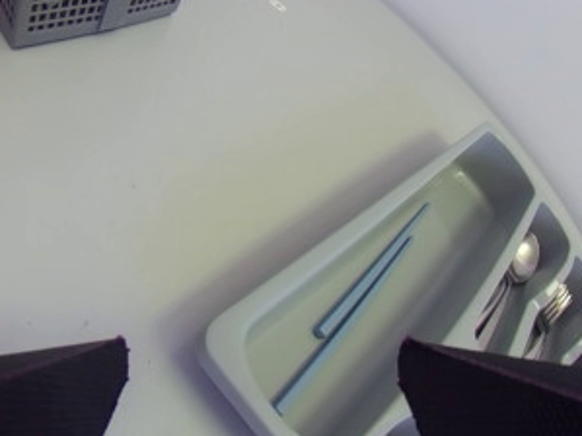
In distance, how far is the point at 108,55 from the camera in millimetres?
269

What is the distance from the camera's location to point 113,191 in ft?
0.721

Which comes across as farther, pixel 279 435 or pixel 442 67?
pixel 442 67

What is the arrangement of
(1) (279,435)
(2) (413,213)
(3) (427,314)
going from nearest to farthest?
(1) (279,435), (3) (427,314), (2) (413,213)

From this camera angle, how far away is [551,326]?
0.369 meters

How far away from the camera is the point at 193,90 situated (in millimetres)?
292

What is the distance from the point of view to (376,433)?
181 mm

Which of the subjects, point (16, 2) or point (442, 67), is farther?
point (442, 67)

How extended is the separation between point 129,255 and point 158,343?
1.81 inches

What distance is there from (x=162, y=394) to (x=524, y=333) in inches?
10.82

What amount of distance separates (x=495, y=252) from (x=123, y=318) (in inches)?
10.14

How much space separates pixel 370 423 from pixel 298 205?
0.146m

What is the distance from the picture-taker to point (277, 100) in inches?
13.14

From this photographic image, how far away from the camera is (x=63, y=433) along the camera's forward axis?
0.065 meters

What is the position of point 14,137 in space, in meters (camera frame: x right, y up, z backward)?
(-0.148, 0.045, -0.203)

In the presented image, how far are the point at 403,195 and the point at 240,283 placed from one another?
0.112m

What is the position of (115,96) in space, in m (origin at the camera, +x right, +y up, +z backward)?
(-0.108, 0.077, -0.254)

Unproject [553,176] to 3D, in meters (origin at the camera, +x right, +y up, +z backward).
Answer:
(0.413, 0.069, -0.607)

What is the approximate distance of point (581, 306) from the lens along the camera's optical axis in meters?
0.370

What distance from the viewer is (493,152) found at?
395mm

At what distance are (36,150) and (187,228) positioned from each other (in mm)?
94

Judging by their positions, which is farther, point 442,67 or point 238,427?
point 442,67

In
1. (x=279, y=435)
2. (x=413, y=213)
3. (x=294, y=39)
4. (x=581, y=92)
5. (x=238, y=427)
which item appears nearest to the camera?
(x=279, y=435)
